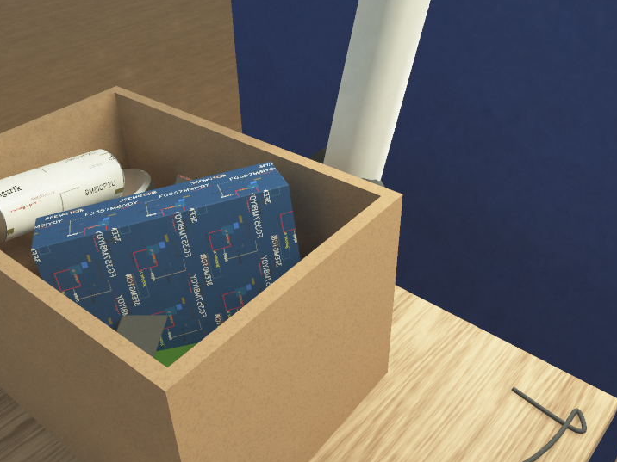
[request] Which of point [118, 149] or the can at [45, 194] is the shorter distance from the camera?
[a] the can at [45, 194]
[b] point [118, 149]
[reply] [a]
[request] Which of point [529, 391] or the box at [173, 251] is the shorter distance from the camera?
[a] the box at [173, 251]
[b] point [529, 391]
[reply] [a]
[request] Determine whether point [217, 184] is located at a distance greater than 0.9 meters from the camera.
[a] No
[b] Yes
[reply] [a]
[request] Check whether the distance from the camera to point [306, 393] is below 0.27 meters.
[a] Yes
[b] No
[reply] [b]
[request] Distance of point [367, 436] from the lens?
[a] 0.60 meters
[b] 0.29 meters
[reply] [a]
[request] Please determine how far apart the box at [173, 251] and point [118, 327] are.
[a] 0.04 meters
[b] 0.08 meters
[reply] [b]
